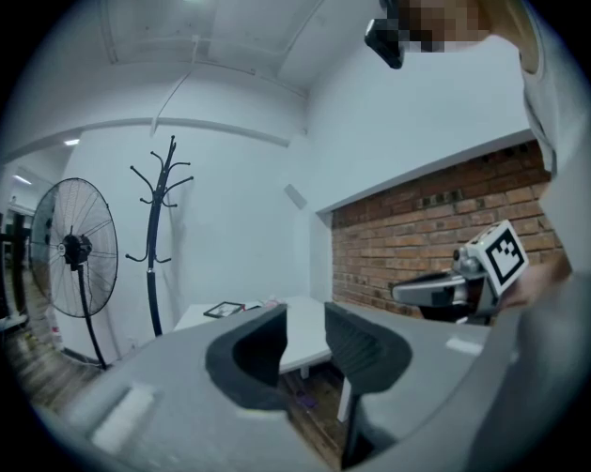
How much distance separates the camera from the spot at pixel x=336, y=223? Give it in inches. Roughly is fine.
It's about 42 inches away.
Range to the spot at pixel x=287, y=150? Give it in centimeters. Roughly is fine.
Close to 121 centimeters.
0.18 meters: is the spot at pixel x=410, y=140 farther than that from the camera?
Yes.
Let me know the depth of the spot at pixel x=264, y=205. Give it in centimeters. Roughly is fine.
About 107 centimeters.
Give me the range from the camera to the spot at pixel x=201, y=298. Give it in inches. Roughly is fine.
It's about 32 inches away.
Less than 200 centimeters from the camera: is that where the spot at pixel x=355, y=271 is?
Yes.
